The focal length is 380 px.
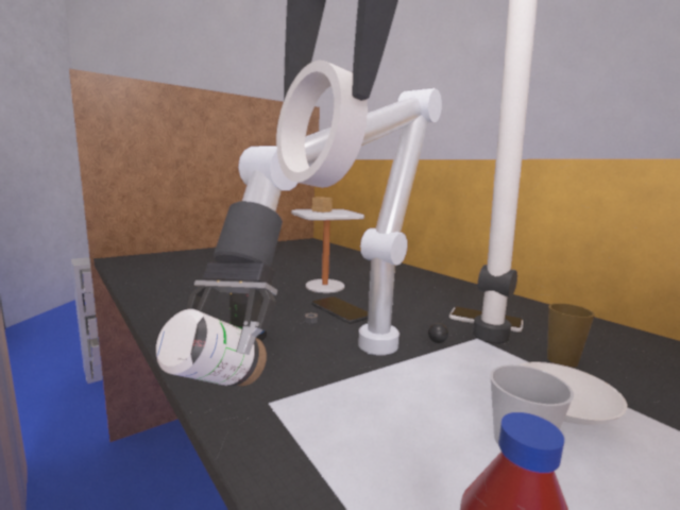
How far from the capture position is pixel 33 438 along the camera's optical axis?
1457mm

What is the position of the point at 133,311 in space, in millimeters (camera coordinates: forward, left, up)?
(846, 455, -125)

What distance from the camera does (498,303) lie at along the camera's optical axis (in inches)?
29.27

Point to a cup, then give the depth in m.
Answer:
(567, 333), 0.647 m

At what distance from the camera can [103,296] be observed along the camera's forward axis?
1342 millimetres

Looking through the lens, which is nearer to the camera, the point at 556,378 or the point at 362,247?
the point at 556,378

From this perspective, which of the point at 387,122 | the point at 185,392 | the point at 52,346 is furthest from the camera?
the point at 52,346

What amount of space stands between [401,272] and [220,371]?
925 mm

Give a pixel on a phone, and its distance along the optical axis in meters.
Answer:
(341, 309), 0.880 meters

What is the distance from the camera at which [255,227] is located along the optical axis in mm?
443

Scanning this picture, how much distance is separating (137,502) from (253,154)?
1.255 m

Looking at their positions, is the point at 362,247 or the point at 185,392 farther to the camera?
the point at 362,247

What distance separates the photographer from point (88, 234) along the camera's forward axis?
4.200 feet

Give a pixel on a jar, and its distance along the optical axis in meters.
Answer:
(207,351), 0.368 meters

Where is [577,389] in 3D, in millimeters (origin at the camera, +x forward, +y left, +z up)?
(575, -356, -201)

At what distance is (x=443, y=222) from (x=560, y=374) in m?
0.697

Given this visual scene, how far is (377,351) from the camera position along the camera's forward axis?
679 millimetres

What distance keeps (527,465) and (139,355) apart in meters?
1.548

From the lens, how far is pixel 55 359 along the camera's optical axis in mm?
2039

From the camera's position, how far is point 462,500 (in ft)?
0.728
